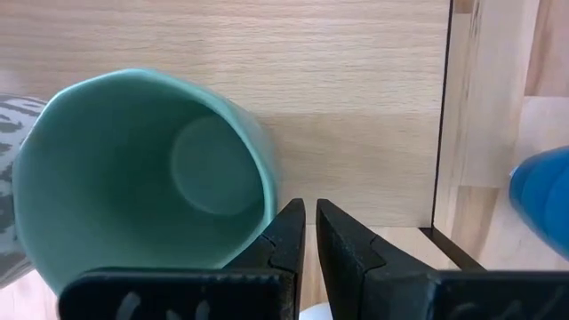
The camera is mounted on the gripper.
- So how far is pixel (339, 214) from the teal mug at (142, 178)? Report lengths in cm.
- Close to 11.4 centimetres.
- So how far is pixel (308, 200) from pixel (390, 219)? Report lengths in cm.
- Close to 5.3 centimetres.
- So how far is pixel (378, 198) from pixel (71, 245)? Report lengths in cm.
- Close to 15.8 centimetres.
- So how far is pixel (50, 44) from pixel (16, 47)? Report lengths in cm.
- Close to 2.3 centimetres.
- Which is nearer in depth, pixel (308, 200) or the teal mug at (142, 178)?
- Looks like the teal mug at (142, 178).
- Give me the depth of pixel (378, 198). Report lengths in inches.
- It's about 7.2 inches away.
